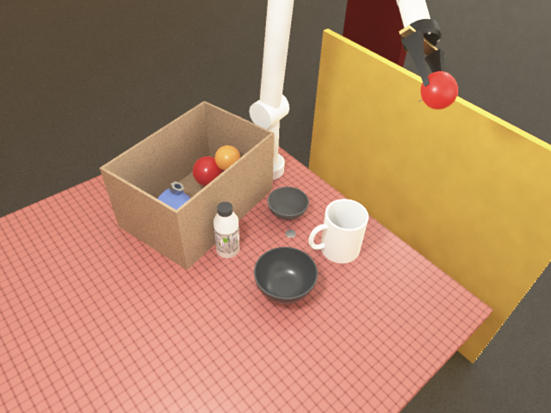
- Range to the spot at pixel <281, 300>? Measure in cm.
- 83.2cm.
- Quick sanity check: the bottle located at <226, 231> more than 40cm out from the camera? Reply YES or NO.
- YES.
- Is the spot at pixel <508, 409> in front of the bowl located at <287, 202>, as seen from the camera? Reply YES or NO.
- NO.
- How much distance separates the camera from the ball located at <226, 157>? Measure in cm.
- 98.6cm.
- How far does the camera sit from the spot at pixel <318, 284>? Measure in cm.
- 91.3cm.
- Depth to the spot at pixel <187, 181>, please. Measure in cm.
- 111.0cm.
